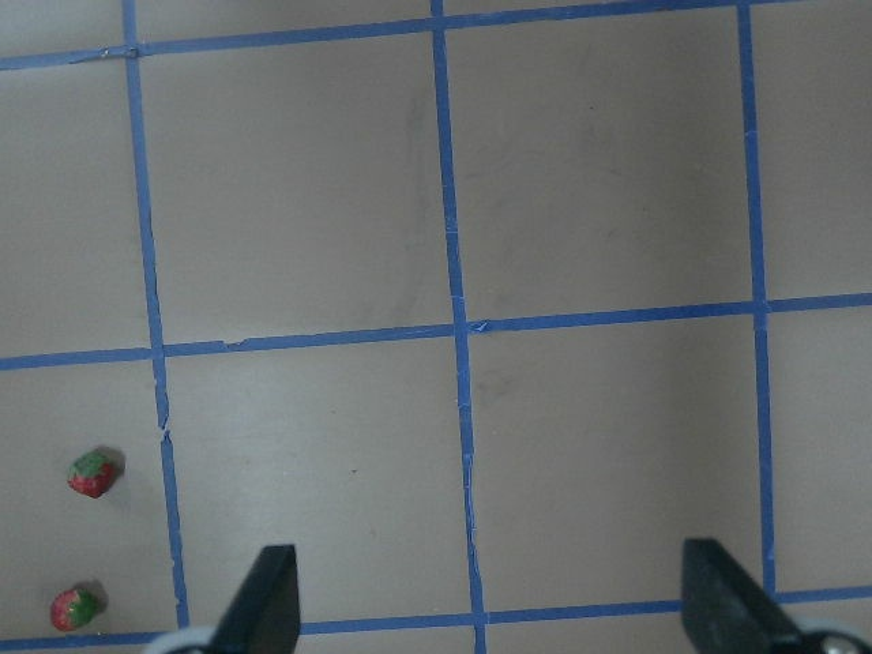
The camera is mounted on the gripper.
fingertips to the small red strawberry at (91, 473) along approach axis	32 cm.
lateral move to align with the small red strawberry at (91, 473)	Left 29 cm.
